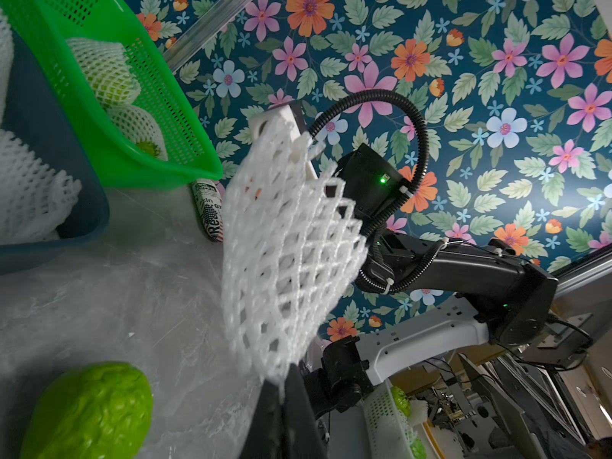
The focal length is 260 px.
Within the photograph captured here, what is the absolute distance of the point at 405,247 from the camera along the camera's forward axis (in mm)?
323

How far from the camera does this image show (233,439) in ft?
1.034

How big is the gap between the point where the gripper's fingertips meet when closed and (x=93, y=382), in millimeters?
154

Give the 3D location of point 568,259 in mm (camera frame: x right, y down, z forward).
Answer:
(684, 74, 724)

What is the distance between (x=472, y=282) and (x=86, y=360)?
44.1 centimetres

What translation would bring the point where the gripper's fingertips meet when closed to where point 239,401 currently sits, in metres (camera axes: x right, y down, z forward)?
(-0.089, 0.179, 0.264)

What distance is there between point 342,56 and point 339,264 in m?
0.701

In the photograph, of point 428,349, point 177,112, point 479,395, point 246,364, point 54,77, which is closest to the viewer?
point 246,364

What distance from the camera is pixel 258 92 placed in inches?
26.87

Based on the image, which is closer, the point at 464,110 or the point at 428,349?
the point at 428,349

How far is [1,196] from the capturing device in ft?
0.610

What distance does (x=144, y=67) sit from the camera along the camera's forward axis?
475 millimetres

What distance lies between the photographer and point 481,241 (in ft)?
2.398

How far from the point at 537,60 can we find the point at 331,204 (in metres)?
0.823

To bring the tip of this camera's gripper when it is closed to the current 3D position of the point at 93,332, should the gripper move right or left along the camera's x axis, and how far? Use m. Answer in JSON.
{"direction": "left", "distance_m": 0.193}

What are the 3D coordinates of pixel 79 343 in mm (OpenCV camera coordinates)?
(-200, 94, 211)

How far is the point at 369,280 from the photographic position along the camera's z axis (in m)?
0.298

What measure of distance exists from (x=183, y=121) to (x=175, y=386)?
16.71 inches

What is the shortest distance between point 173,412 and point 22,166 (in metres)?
0.262

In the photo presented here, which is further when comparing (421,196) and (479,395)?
(479,395)

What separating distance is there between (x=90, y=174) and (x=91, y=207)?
0.105ft

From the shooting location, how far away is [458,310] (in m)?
0.415

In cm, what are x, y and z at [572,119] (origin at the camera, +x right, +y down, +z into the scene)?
(62.2, -24.1, 65.3)

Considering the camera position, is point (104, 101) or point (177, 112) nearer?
point (104, 101)

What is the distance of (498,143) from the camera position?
2.209 feet

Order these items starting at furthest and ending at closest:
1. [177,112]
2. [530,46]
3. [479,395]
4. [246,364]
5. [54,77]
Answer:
[479,395] → [530,46] → [177,112] → [54,77] → [246,364]

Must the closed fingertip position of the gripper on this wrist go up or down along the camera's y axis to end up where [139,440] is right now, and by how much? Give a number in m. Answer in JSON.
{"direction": "down", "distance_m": 0.088}
